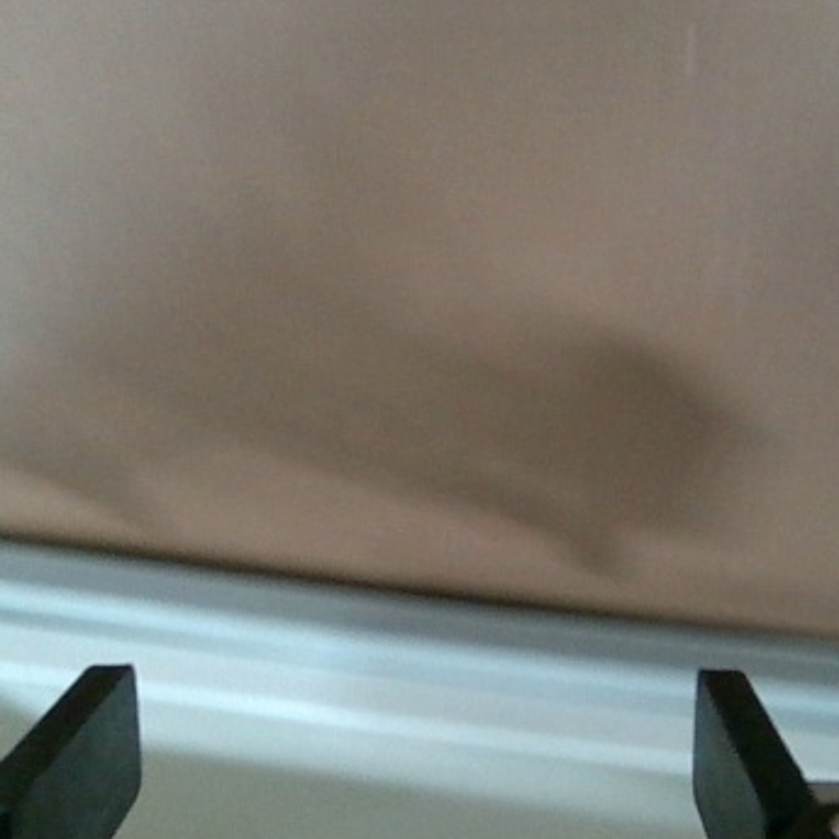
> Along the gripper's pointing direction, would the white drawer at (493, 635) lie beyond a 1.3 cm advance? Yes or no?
yes
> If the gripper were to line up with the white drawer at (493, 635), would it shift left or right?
right
